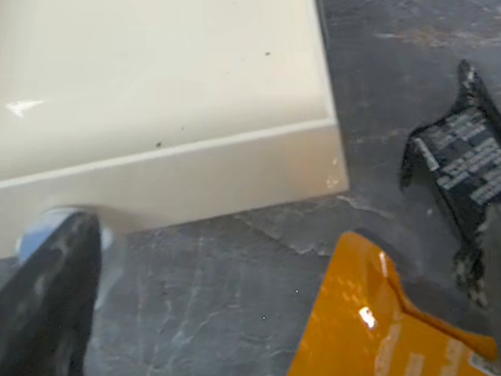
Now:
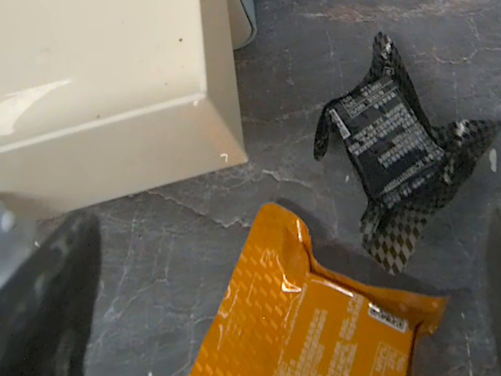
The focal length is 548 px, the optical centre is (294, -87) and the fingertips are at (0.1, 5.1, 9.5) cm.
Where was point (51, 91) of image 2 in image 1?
[136, 99]
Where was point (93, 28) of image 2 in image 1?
[174, 35]
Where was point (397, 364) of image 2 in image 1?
out of view
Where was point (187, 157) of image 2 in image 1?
[293, 181]
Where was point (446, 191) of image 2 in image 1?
out of view
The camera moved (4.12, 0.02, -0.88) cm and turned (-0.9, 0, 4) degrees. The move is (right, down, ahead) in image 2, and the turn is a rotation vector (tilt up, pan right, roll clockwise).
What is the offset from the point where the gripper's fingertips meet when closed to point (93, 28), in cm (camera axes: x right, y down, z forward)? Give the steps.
Same point in image 1: (174, 35)
Lens distortion: small
Without the rotation = (174, 35) rotated by (0.9, 0, -4) degrees = (183, 34)
Parallax in x = 183 - 93 = 90 px
Pixels from centre = 183 - 294 = -111 px
Depth = (focal length * move right - pixels from centre * move ahead) / parallax = (548 * 4.12 - (-111) * (-0.88)) / 90 = (2257.76 - 97.68) / 90 = 2160.08 / 90 = 24.0 cm
Right of the camera ~ -8.8 cm
Down from the camera ~ 4.7 cm
From the fingertips = (right, down, depth) - fingertips = (-8.8, 4.7, 24.0) - (0.1, 5.1, 9.5) = (-8.9, -0.4, 14.5) cm
Is that point where the fingertips would close? no
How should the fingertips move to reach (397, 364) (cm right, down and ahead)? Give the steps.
Same point in image 1: out of view, so can't triangulate
Depth by eye ~ 18.4 cm
Right of the camera ~ 3.5 cm
Down from the camera ~ 14.2 cm
From the fingertips = (right, down, depth) - fingertips = (3.5, 14.2, 18.4) - (0.1, 5.1, 9.5) = (3.4, 9.1, 8.9) cm
Is that point where the fingertips would close? no
